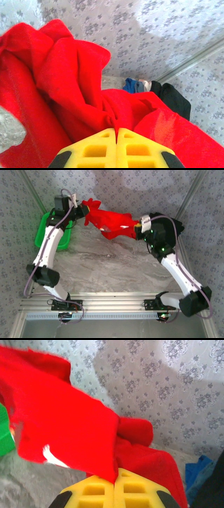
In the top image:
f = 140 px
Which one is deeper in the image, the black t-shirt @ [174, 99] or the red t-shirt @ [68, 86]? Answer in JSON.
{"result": "black t-shirt"}

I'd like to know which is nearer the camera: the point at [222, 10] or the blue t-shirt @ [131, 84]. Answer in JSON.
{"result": "point at [222, 10]"}

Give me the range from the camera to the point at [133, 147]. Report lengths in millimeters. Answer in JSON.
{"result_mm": 70}

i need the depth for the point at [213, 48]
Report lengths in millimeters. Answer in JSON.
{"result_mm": 682}

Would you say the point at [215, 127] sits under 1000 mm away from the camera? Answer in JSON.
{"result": true}

